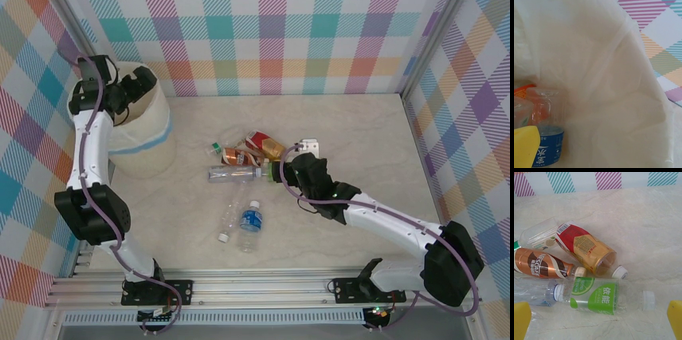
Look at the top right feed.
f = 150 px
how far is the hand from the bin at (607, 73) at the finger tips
That's about 9.0 cm.
